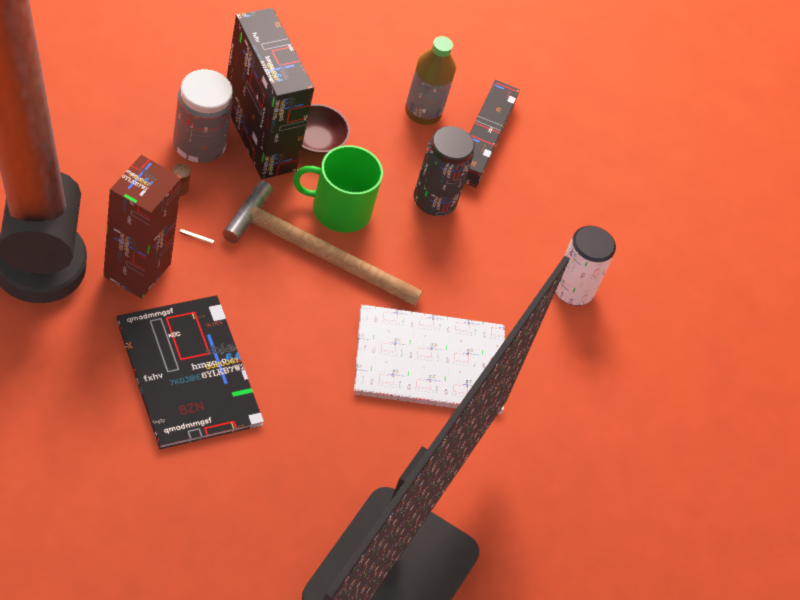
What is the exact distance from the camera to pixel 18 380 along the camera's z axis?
95.16 inches

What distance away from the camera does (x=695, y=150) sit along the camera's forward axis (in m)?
2.884

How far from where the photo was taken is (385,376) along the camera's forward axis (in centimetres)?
251.3

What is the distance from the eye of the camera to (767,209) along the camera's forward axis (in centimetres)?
284.0

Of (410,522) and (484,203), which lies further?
(484,203)

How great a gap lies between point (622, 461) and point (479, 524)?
0.801ft

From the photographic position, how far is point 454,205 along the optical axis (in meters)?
2.700

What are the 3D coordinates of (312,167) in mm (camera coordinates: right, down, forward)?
(-130, -196, 2611)

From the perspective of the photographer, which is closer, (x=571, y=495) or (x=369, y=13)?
(x=571, y=495)

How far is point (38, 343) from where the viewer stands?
2456 millimetres

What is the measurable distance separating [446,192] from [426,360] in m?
0.276

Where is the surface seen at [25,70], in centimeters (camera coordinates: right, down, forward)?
(-45.5, -27.9, 214.2)

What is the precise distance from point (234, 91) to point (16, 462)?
691mm

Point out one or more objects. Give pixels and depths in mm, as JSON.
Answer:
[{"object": "box", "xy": [268, 92], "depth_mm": 2558}, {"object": "bottle", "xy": [431, 83], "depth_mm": 2729}]

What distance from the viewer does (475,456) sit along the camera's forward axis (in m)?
2.480

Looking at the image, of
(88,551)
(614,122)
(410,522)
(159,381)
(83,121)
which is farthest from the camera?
(614,122)

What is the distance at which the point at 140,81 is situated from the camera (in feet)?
9.036

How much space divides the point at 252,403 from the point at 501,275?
45.7cm
